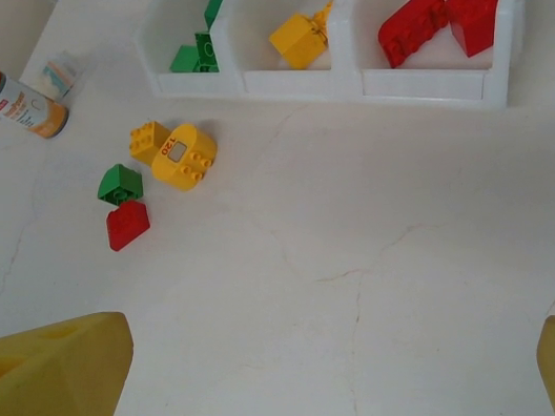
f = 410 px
Operator: gripper pushed 20 centimetres where it points... still short of the loose yellow-orange round plastic brick @ (184,156)? Answer yes or no.
Robot: Yes.
Operator: Right or left: which way to slide the gripper toward the loose yellow-orange round plastic brick @ (184,156)?
Robot: Left.
